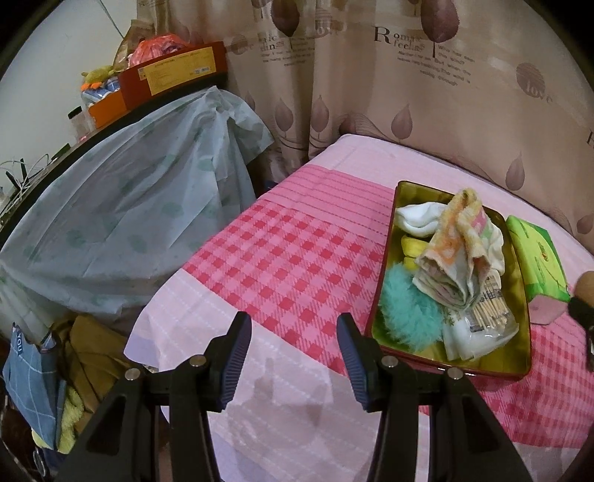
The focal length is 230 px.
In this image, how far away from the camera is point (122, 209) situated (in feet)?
1.624

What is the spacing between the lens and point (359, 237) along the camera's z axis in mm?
279

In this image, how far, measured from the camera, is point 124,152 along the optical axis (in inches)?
16.72

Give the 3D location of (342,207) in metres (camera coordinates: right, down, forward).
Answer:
(0.072, -0.068, 0.319)

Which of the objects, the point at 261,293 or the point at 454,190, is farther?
the point at 454,190

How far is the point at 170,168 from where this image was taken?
566 millimetres

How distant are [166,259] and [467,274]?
28.12 inches

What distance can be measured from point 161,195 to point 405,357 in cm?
69.2

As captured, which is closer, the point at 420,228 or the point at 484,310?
the point at 484,310

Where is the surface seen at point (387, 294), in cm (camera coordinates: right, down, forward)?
(8.0, 3.4, 18.2)

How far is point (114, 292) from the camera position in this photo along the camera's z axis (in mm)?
516

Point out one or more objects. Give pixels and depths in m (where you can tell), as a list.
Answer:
- folded colourful towel [460,245]: 0.152 m
- leaf-print curtain [408,74]: 0.323 m
- teal fluffy puff [408,315]: 0.170 m
- tray [520,371]
- sponge [586,284]
- white cloth [416,219]: 0.220 m

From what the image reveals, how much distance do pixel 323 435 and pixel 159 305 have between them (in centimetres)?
22.7

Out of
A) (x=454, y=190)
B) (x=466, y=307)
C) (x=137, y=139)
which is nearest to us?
(x=466, y=307)

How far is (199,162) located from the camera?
60.5 centimetres

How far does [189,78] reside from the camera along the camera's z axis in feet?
1.552

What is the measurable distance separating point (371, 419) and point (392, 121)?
1.797 ft

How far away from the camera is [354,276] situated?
0.242 metres
